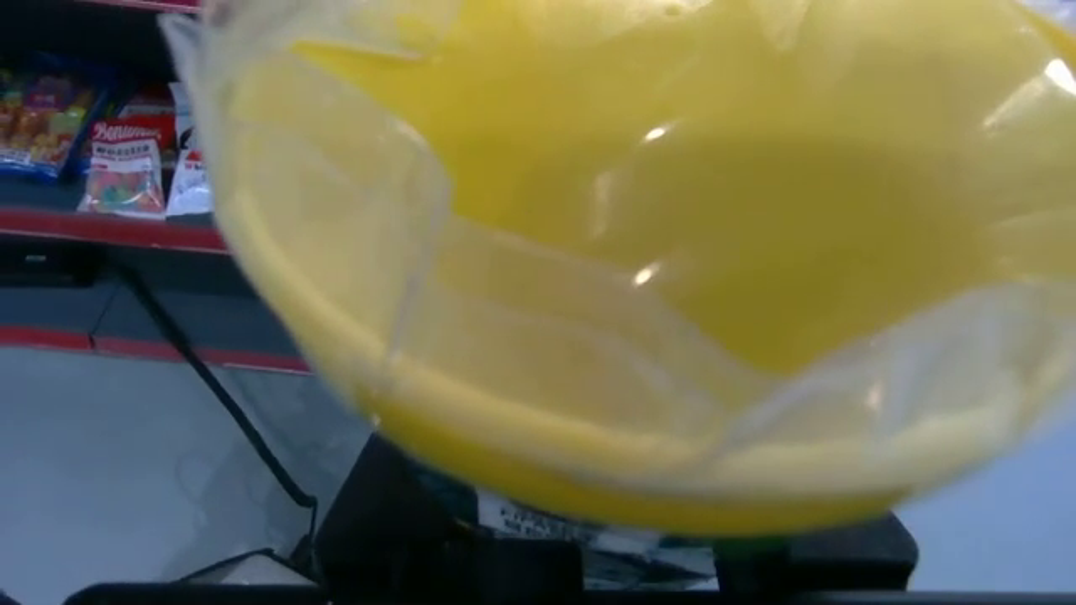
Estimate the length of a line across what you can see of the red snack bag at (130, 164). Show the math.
Real span ~ 10.5 cm
Edges: (92, 159), (161, 168)
Apparent span = sqrt((161 - 92)**2 + (168 - 159)**2) = 70 px
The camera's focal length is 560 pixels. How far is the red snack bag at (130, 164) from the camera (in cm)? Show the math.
Depth = focal length * real span / apparent span = 560 * 10.5 / 70 = 84.0 cm
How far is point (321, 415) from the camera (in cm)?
121.7
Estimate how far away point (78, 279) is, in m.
1.19
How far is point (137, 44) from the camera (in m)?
0.90
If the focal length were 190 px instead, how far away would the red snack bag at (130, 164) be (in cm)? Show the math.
Depth = focal length * real span / apparent span = 190 * 10.5 / 70 = 28.5 cm
